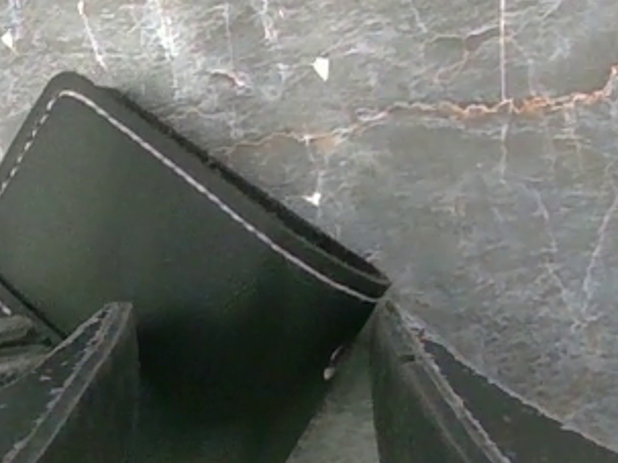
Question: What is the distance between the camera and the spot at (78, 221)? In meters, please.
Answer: Approximately 0.157 meters.

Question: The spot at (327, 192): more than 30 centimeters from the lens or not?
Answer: No.

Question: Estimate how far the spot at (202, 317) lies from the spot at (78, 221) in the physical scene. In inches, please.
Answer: Approximately 1.2 inches.

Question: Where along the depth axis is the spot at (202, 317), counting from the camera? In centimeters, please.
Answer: Approximately 14.8 centimeters.

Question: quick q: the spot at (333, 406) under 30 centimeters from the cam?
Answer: Yes.

